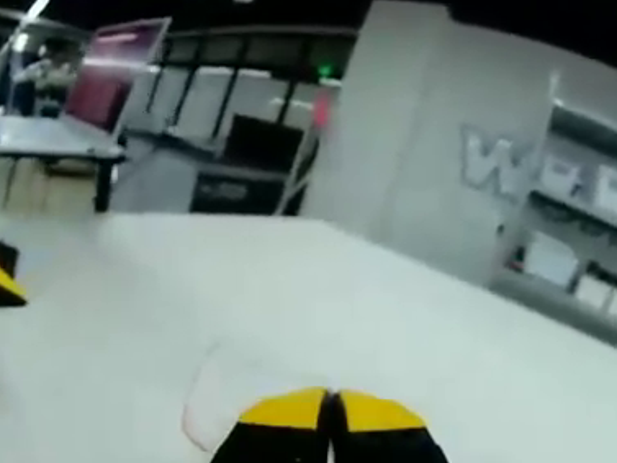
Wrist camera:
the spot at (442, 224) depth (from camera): 207cm.
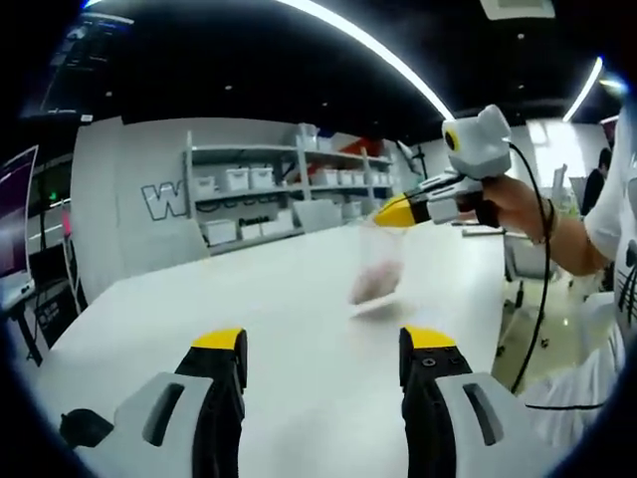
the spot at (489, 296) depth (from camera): 21cm.
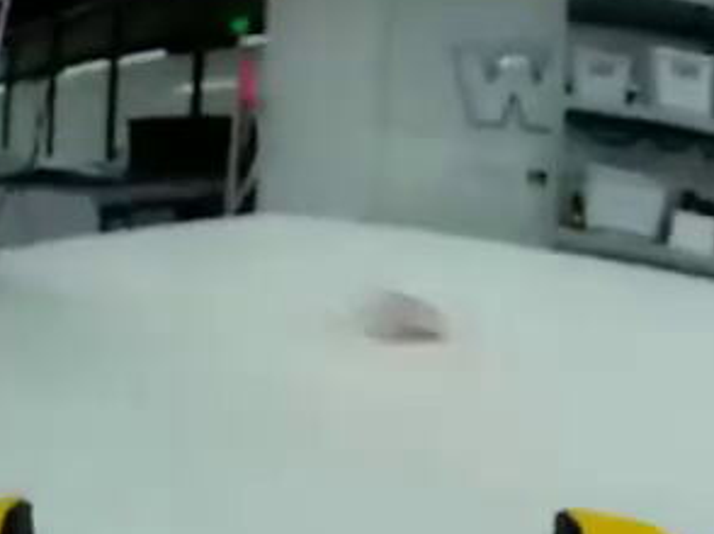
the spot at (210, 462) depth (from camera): 20cm.
